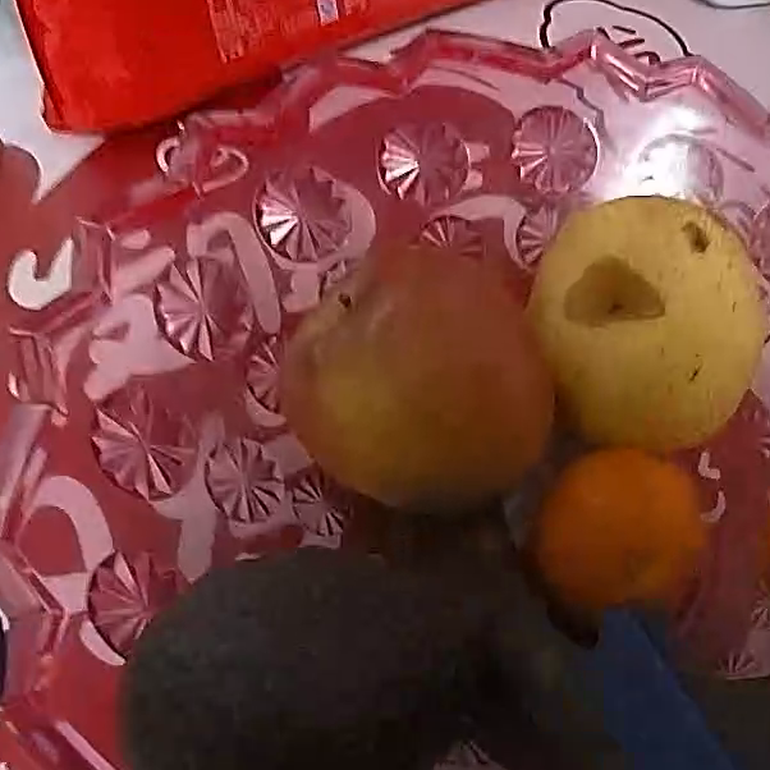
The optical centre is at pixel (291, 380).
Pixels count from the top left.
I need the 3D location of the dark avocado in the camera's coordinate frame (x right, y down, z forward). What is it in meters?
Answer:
[0.001, 0.048, 0.117]
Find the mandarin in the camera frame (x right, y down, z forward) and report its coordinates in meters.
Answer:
[0.076, 0.032, 0.170]
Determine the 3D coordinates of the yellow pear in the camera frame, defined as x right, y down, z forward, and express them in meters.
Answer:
[0.088, -0.017, 0.178]
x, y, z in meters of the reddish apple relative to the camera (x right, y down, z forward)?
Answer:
[0.026, -0.002, 0.170]
